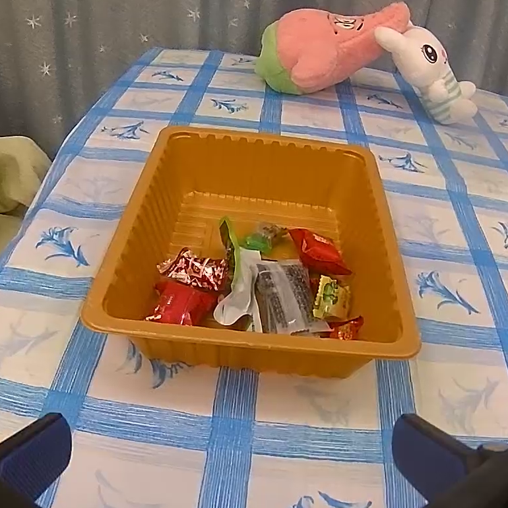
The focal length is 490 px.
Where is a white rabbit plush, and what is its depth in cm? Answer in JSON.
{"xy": [419, 55], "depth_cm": 60.5}
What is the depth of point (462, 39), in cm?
79.4
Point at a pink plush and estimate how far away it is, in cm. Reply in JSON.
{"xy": [313, 49], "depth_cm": 62.8}
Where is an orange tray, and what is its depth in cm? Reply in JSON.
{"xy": [199, 177], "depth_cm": 49.5}
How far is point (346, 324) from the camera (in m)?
0.362
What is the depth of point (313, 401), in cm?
33.8
